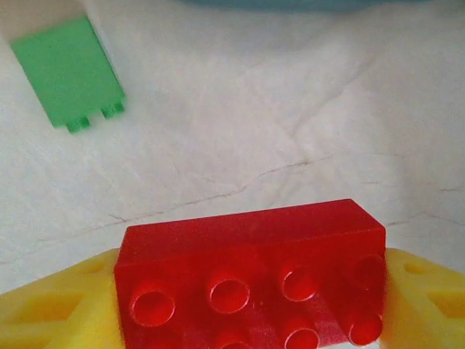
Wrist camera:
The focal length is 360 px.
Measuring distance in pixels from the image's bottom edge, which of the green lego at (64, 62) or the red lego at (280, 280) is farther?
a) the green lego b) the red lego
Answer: a
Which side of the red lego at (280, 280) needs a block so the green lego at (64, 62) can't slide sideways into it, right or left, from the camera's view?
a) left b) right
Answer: a
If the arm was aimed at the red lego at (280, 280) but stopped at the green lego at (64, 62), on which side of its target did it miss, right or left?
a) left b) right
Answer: a
